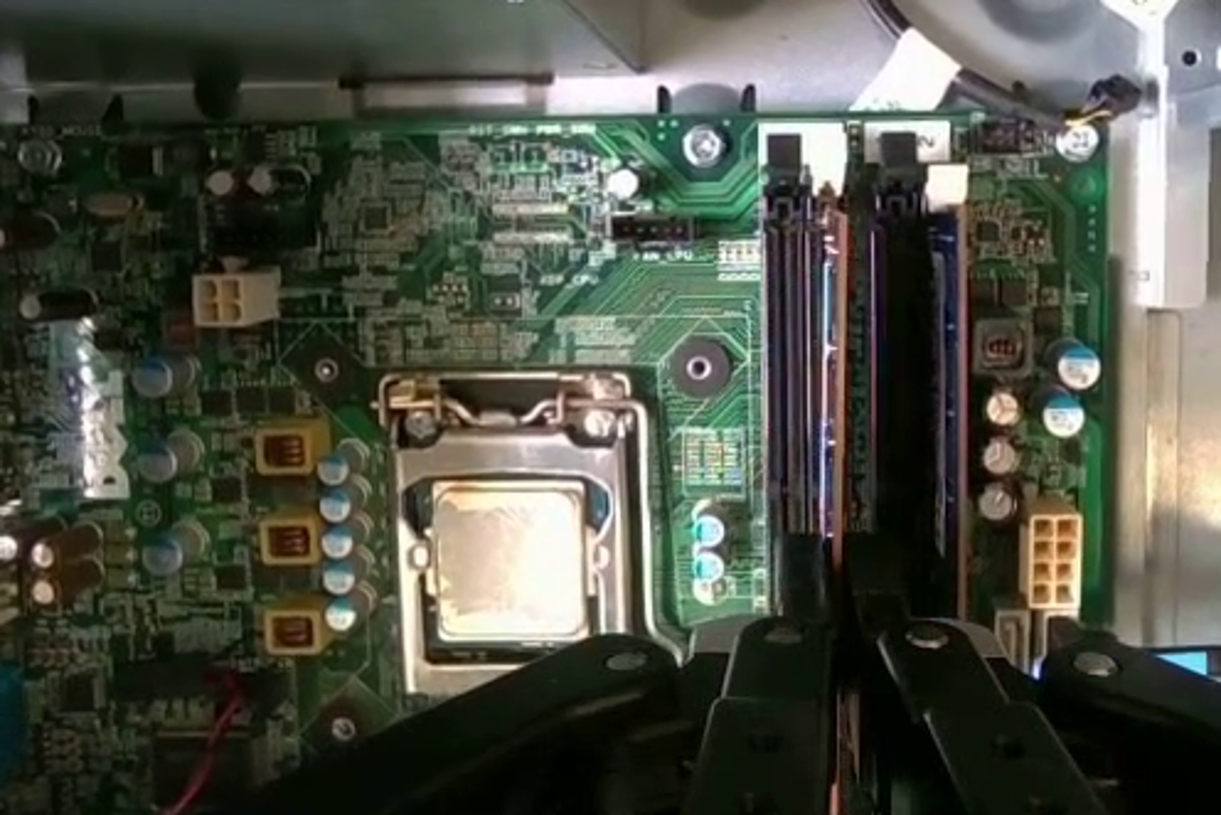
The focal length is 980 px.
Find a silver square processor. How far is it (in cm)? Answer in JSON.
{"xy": [510, 537], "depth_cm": 19.1}
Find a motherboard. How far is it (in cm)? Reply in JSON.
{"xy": [355, 419], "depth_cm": 19.5}
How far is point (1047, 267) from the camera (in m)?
0.190
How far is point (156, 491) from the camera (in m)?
0.197
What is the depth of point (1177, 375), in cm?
20.7
